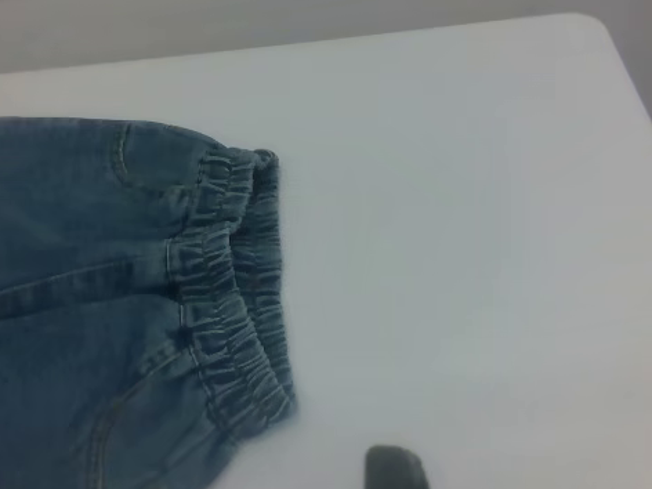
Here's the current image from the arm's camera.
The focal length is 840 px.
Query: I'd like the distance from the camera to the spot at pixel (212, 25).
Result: Approximately 81.0 cm.
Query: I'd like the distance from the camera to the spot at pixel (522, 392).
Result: Approximately 49.6 cm.
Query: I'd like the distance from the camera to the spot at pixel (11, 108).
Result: Approximately 72.6 cm.
